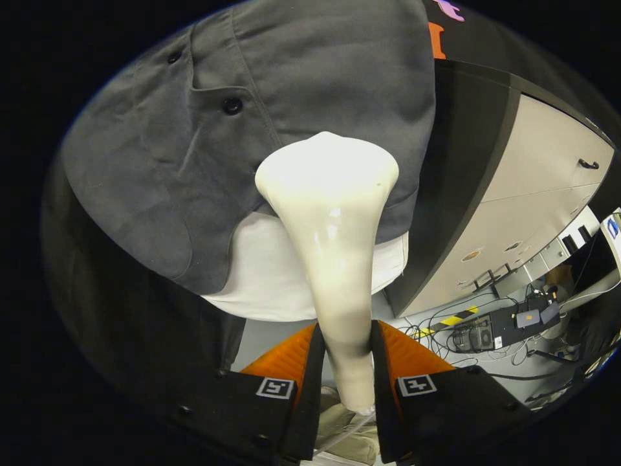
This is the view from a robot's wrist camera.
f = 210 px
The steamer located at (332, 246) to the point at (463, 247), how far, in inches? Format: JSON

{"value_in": 9.6}

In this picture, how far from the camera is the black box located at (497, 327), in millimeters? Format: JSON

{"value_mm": 497}

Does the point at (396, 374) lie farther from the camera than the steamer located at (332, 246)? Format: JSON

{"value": false}

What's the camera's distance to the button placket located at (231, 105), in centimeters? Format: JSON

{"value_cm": 12.4}

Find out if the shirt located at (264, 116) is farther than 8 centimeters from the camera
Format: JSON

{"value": true}

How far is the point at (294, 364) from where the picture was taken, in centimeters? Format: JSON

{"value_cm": 8.9}

